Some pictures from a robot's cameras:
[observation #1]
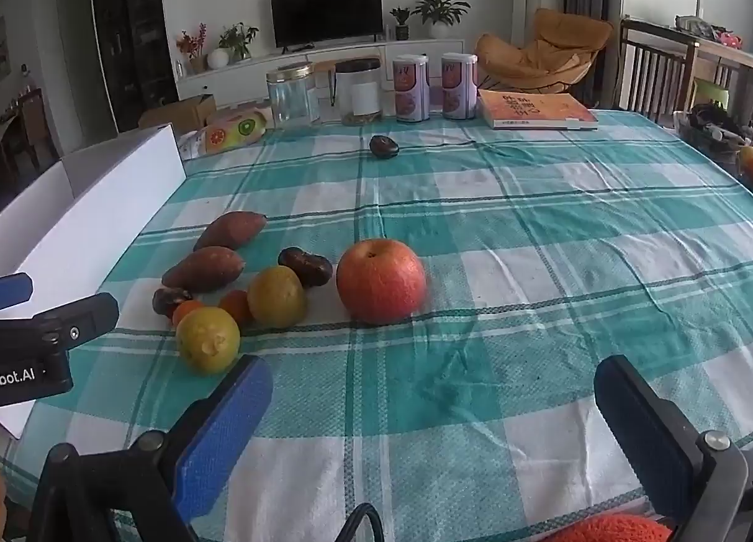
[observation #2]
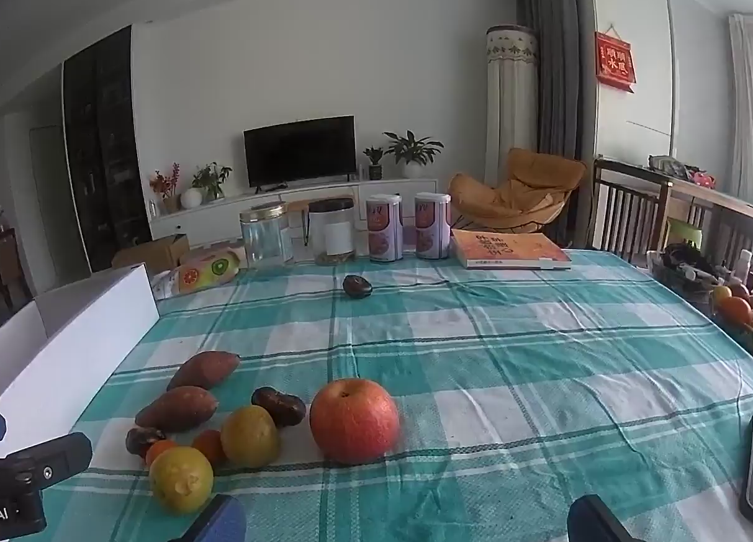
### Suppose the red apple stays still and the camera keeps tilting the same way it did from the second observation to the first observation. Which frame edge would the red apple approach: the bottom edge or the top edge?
The top edge.

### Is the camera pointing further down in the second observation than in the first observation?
No.

